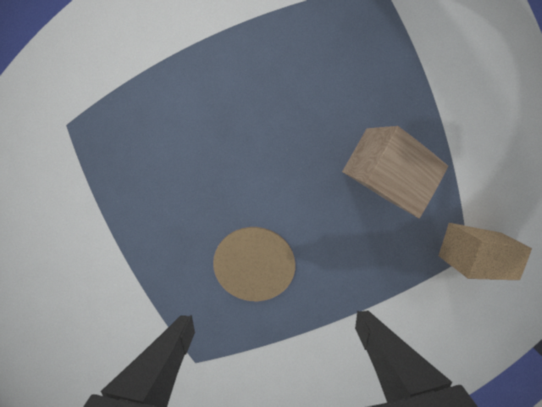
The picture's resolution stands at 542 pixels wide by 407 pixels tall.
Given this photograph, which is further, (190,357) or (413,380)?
(190,357)

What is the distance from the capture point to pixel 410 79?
0.255 m

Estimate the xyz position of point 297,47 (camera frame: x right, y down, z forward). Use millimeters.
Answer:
(27, -159, 250)

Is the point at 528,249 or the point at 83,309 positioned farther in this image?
the point at 83,309

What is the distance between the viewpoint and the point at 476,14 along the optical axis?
9.08 inches

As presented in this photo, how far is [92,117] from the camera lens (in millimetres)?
262

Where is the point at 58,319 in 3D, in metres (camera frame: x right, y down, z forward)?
(-0.353, 0.192, 0.332)

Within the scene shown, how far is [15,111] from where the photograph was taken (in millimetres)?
255

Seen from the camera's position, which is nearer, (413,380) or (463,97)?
(413,380)

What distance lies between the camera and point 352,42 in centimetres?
24.7

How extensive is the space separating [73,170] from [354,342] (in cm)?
43.0

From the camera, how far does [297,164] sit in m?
0.278

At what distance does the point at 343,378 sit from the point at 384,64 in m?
0.429

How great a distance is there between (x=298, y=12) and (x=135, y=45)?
0.181 m

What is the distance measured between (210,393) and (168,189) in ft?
1.076

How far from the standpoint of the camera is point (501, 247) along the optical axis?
23.1cm

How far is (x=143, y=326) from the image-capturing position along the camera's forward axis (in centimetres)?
32.8
